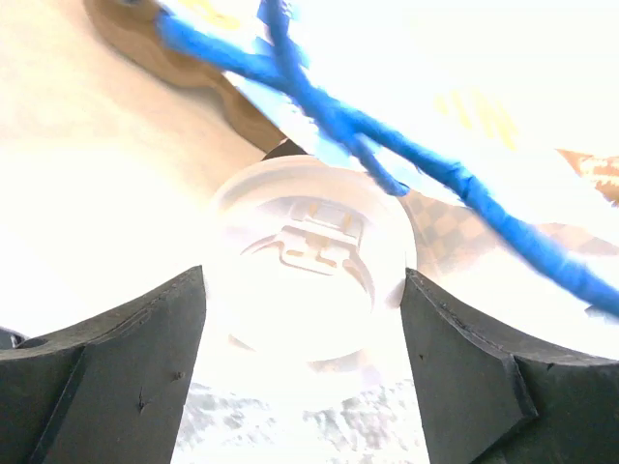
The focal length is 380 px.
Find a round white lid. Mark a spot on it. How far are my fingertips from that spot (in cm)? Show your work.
Where the fingertips would meet: pixel (303, 277), depth ≈ 14.9 cm
Round white lid: pixel (312, 246), depth ≈ 13.6 cm
Ahead = object depth − fingertip depth = 13.6 − 14.9 = -1.3 cm
Right of the fingertips ≈ 0.4 cm
Down from the fingertips ≈ -1.2 cm
Distance = √(ahead² + right² + down²) = √((-1.3)² + 0.4² + (-1.2)²) = 1.8 cm
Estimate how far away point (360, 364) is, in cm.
15.6
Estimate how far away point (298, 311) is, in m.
0.145
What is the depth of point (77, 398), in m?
0.067
